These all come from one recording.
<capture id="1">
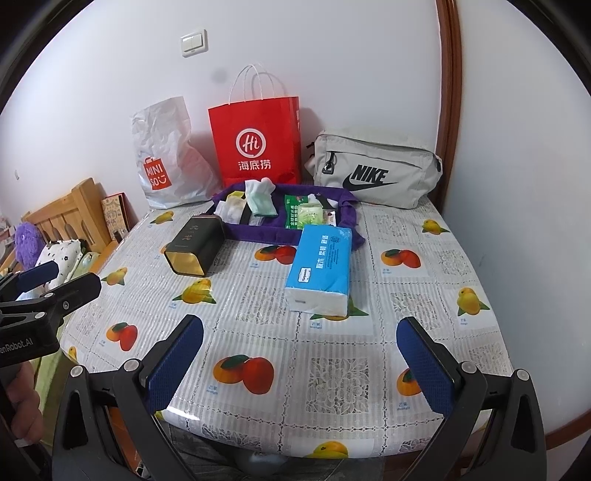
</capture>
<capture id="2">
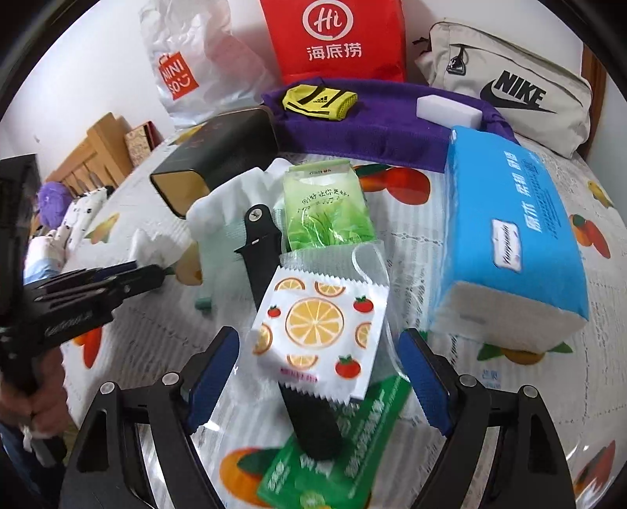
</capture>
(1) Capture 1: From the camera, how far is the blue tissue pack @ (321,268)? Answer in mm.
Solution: Along the camera's viewing axis, the blue tissue pack @ (321,268) is 326 millimetres out.
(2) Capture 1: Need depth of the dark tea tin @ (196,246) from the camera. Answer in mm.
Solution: Looking through the camera, the dark tea tin @ (196,246) is about 377 millimetres away.
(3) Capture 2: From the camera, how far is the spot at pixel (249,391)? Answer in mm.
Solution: Along the camera's viewing axis, the spot at pixel (249,391) is 120 millimetres out.
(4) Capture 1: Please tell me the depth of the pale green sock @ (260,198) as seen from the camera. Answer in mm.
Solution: The picture puts the pale green sock @ (260,198) at a depth of 516 millimetres.
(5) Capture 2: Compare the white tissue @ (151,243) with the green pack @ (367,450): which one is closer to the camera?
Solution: Between the green pack @ (367,450) and the white tissue @ (151,243), the nearer to the camera turns out to be the green pack.
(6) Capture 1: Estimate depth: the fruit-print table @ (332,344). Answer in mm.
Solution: The camera is separated from the fruit-print table @ (332,344) by 293 millimetres.
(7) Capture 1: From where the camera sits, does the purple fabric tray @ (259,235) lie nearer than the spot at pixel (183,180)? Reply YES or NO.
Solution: YES.
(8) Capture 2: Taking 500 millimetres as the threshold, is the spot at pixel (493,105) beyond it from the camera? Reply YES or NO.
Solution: NO.
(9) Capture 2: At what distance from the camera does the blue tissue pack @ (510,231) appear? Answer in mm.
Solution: In camera coordinates, the blue tissue pack @ (510,231) has a depth of 86 millimetres.
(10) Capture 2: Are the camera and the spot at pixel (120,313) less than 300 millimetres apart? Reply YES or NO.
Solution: YES.
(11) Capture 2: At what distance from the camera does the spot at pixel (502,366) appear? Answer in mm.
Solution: Measured from the camera, the spot at pixel (502,366) is 102 millimetres away.
